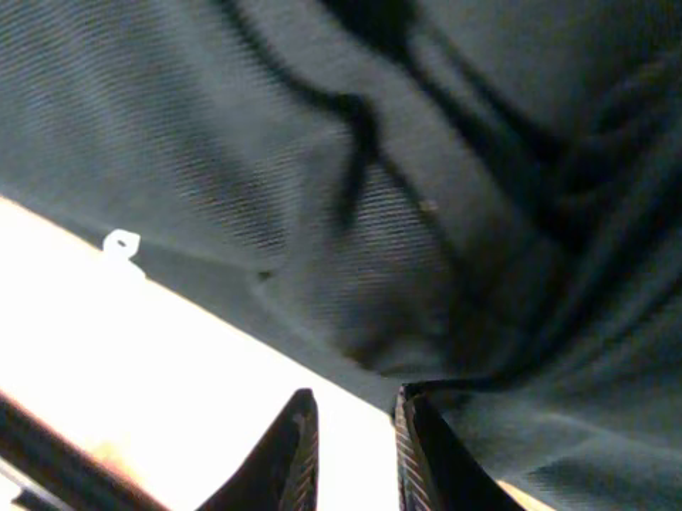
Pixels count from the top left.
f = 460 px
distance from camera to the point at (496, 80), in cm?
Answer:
Somewhere near 7.4 cm.
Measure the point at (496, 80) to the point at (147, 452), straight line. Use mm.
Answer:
Best guess: 199 mm.
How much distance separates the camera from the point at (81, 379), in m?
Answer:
It's about 0.190 m away.
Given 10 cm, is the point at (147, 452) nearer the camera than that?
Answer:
no
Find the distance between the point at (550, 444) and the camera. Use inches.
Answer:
I'd say 4.1 in.
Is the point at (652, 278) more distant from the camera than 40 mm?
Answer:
yes
